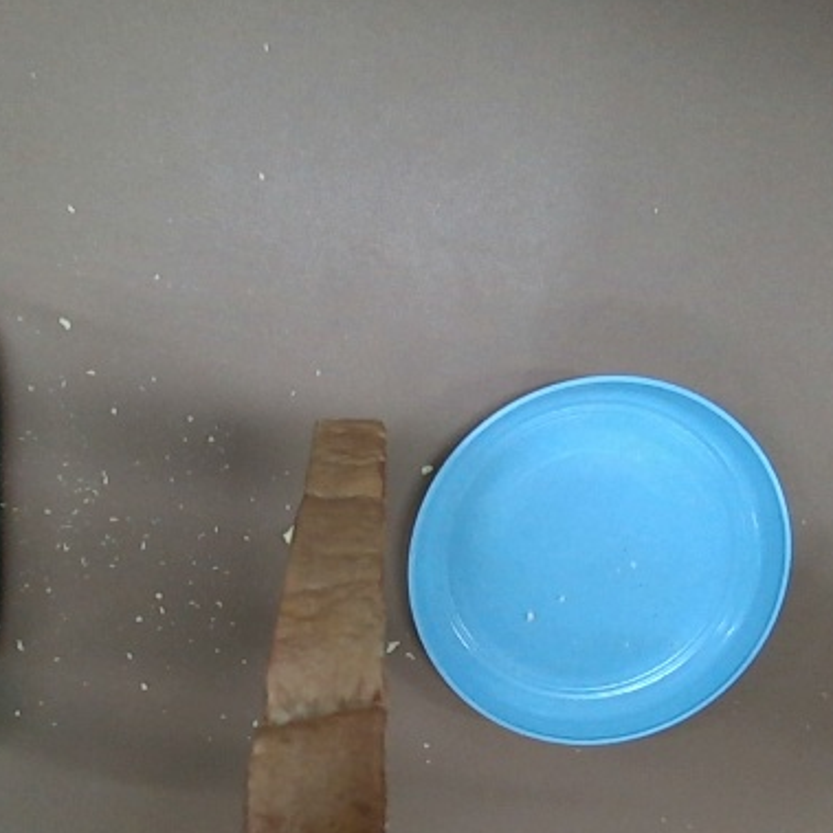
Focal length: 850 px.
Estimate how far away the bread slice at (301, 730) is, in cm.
12.2
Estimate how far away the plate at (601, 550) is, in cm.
44.2
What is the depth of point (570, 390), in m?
0.419
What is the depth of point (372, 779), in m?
0.119
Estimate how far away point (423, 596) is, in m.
0.444
